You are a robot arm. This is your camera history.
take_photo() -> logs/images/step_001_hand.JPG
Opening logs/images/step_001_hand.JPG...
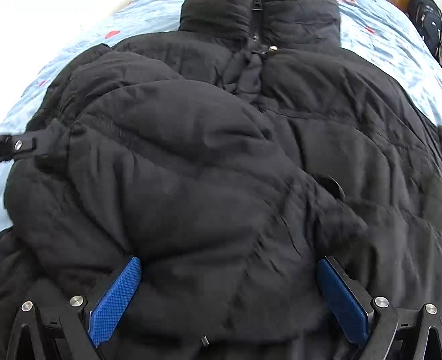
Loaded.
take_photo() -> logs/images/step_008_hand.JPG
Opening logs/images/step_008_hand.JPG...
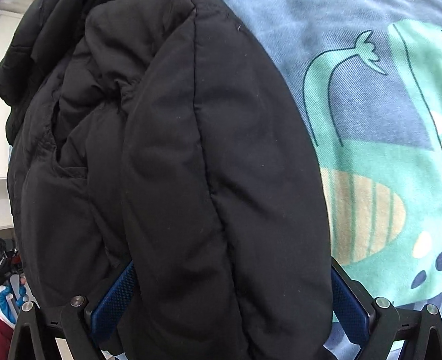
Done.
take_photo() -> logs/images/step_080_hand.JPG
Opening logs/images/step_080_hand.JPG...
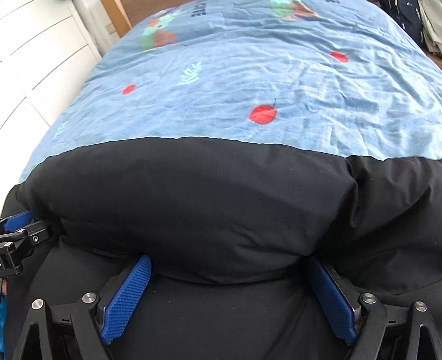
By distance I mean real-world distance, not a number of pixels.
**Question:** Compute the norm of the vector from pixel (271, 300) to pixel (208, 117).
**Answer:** about 0.276 m

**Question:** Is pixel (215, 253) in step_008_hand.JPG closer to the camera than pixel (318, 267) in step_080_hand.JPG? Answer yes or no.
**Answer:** yes

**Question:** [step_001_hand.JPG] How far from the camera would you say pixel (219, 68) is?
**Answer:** about 0.200 m

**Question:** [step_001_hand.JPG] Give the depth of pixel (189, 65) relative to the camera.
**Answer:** about 0.201 m

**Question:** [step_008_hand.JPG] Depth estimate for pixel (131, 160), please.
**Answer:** about 0.070 m

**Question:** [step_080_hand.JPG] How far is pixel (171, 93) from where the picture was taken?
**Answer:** about 0.400 m

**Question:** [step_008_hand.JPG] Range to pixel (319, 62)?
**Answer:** about 0.086 m

